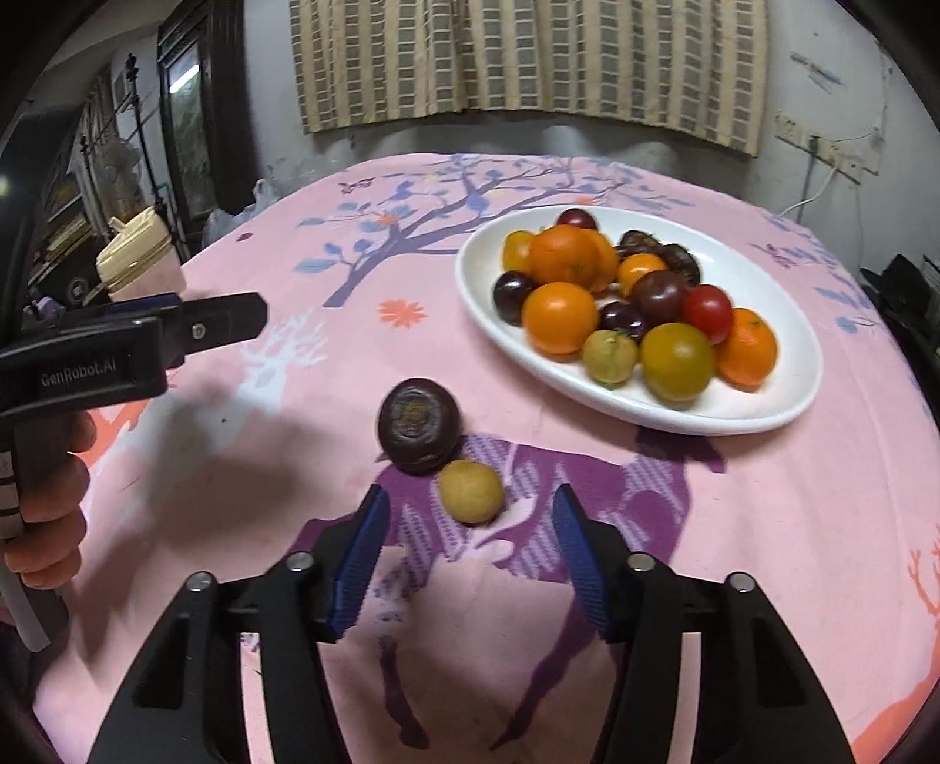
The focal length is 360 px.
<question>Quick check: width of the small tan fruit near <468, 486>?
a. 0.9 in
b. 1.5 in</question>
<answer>a</answer>
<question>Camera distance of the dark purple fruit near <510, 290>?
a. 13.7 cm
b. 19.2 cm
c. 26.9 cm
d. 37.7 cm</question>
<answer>b</answer>
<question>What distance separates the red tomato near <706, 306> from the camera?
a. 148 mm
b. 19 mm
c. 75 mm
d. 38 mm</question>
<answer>a</answer>
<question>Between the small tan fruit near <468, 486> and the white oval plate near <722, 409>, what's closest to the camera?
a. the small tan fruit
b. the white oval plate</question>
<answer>a</answer>
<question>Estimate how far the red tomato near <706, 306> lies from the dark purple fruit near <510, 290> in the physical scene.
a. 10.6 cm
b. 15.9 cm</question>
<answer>a</answer>
